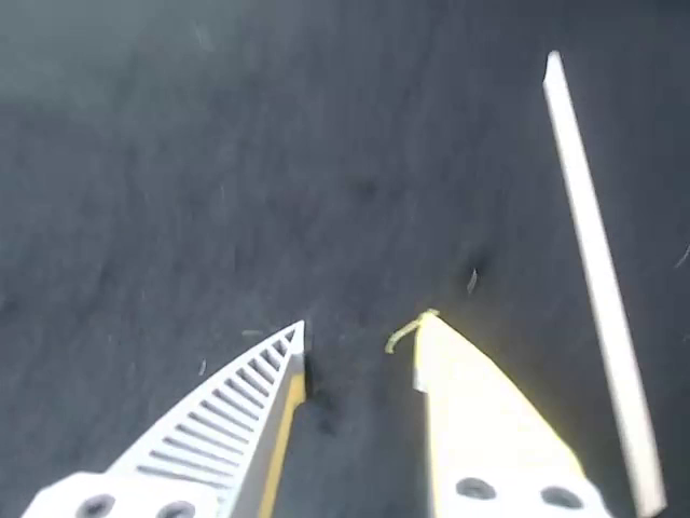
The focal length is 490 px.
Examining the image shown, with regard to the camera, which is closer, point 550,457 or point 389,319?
point 550,457

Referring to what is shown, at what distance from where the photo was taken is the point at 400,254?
0.693ft

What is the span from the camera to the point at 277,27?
274 mm

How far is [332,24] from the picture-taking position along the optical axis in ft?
0.894

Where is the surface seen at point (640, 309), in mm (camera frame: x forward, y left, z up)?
(196, -123, -22)

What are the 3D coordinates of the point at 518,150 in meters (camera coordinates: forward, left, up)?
(0.231, -0.087, 0.048)

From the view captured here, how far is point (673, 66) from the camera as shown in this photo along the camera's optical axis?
0.815 ft

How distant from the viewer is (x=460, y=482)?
7.5 centimetres

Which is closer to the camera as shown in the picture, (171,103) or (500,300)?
(500,300)

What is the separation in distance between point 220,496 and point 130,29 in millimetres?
279

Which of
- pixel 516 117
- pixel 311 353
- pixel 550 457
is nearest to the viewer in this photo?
pixel 550 457

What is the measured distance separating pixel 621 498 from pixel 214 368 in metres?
0.153

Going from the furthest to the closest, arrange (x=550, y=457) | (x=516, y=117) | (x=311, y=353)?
(x=516, y=117), (x=311, y=353), (x=550, y=457)

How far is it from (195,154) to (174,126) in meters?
0.022

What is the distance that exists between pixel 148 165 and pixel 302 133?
7.6cm

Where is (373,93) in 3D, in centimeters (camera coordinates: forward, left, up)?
(25.0, -2.1, 8.2)

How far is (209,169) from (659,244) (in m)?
0.202

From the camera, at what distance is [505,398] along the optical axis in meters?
0.098

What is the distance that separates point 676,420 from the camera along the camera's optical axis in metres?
0.178

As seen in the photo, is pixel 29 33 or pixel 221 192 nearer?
pixel 221 192

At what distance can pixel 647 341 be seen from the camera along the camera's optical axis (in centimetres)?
19.0

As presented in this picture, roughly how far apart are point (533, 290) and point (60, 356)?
194 mm

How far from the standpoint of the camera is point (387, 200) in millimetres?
223
